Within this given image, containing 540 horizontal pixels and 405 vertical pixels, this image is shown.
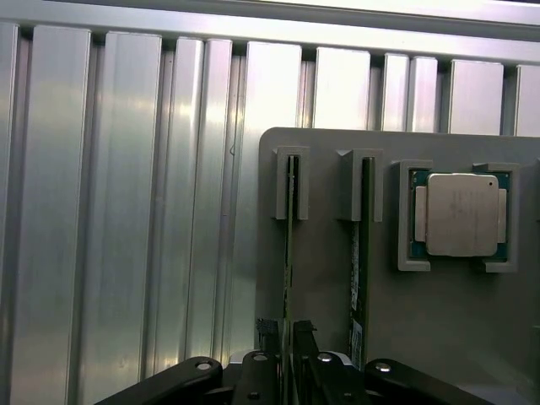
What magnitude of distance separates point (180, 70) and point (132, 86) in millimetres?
29

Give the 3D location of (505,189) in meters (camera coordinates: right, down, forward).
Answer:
(0.125, -0.009, 0.174)

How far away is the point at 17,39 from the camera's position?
183 millimetres

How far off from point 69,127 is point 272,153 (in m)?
0.11

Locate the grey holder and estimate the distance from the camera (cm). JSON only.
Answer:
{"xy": [321, 287], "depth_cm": 18.0}

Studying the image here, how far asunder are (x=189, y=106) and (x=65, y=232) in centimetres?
9.8

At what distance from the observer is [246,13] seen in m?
0.19

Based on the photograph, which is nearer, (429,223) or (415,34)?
(429,223)

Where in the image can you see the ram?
(288, 245)

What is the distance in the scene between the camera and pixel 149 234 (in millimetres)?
186

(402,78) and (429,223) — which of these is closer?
(429,223)

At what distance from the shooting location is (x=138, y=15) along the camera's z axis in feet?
0.61

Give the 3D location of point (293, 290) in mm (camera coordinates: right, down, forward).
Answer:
(13, 45, 179)

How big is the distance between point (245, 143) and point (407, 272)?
0.377 ft

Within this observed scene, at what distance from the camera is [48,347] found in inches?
7.19

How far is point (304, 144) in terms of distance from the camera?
18.2 centimetres

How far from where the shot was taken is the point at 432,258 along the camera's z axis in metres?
0.18

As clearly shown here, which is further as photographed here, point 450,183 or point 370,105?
point 370,105

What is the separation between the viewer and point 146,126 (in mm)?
186
